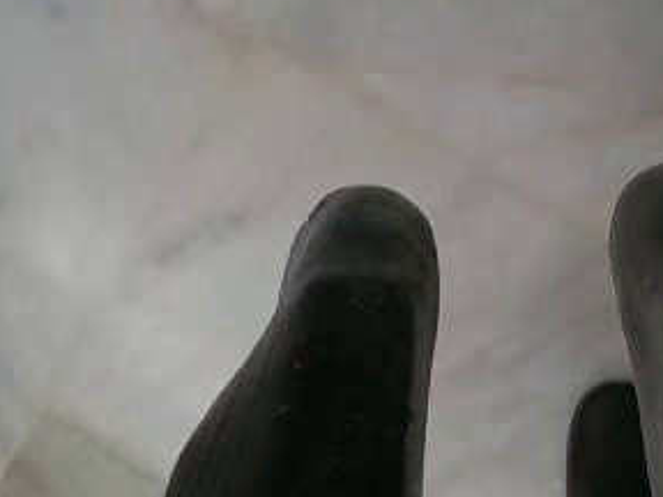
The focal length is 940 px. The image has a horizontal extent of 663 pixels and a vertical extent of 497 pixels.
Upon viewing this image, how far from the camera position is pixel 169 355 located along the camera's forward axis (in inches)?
28.87

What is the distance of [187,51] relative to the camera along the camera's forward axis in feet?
2.397

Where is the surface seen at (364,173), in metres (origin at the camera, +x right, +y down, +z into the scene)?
(0.026, -0.055, 0.693)

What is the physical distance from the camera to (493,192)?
66.8cm

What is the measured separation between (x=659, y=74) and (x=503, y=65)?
4.44 inches

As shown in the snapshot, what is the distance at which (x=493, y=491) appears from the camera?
0.665 meters

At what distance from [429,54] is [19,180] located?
33.6cm

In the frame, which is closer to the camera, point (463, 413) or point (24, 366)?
point (463, 413)

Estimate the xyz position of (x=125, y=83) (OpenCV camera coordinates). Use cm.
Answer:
(-15.6, -12.8, 74.4)

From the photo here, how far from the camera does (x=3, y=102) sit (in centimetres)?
77.1

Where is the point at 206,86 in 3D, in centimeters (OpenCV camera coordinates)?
(-9.3, -12.4, 72.7)

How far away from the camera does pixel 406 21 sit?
0.686 m

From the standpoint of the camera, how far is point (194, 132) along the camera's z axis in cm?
72.9

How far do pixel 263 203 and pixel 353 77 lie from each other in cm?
11.6

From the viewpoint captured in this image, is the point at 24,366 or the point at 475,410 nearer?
the point at 475,410

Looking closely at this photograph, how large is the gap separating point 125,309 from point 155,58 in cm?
19.3

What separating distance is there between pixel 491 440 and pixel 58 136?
404 mm

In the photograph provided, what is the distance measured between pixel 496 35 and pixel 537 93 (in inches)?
2.08

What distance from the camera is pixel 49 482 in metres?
0.758

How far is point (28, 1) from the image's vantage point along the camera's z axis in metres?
0.766
